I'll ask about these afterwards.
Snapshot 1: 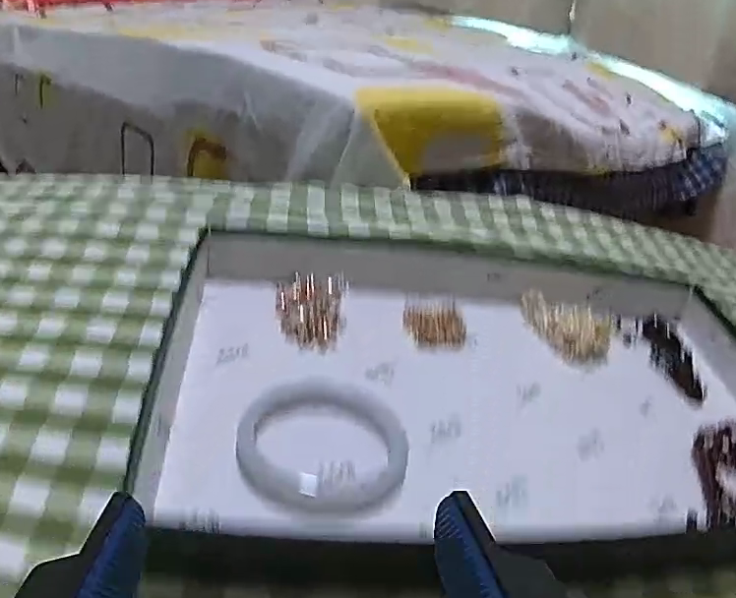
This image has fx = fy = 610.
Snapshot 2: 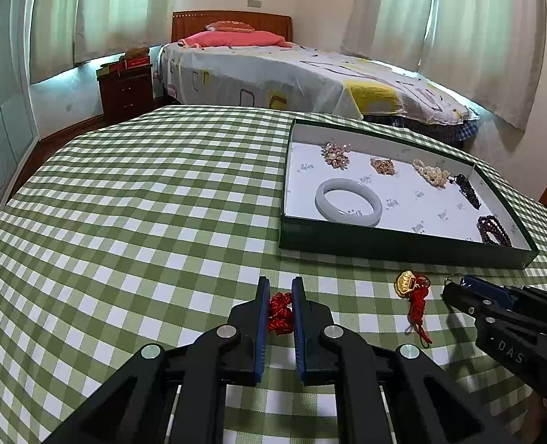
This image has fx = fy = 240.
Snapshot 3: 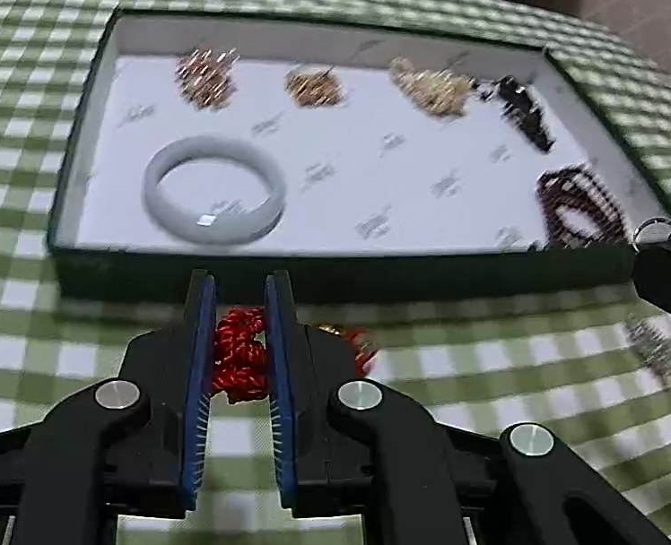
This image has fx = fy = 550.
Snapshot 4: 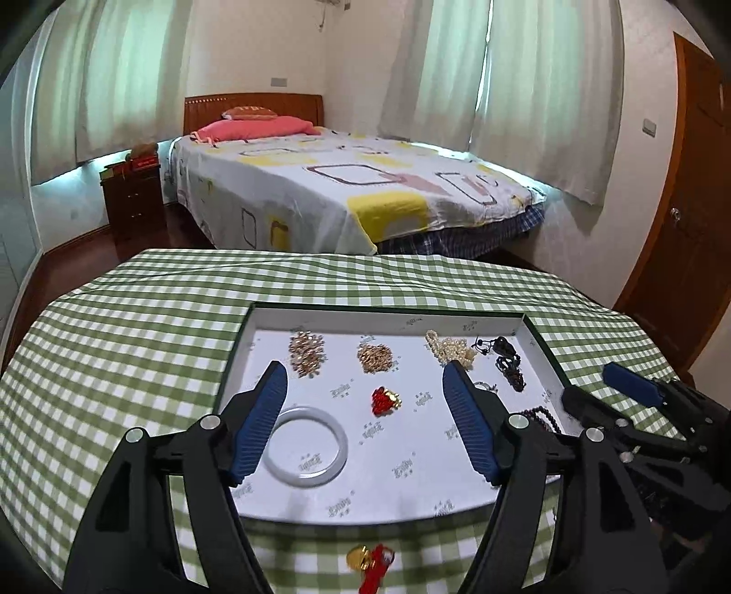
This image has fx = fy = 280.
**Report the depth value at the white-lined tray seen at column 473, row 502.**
approx. 6.5 inches

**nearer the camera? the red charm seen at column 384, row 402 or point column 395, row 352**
the red charm seen at column 384, row 402

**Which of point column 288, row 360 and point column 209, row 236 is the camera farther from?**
point column 209, row 236

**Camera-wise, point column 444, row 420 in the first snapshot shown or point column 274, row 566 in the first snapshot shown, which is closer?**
point column 274, row 566 in the first snapshot shown

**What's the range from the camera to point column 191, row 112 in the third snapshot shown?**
approx. 11.9 inches

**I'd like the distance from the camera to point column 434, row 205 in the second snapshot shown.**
approx. 10.1 inches

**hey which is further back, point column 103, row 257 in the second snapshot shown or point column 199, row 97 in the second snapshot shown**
point column 199, row 97 in the second snapshot shown

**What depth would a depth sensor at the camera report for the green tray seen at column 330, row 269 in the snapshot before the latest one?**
approx. 8.5 inches

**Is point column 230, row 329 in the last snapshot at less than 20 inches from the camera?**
yes

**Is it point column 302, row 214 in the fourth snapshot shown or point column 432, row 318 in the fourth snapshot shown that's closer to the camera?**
point column 432, row 318 in the fourth snapshot shown

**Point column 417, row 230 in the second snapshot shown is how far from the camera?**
approx. 8.7 inches

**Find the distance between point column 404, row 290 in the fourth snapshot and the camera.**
approx. 14.6 inches

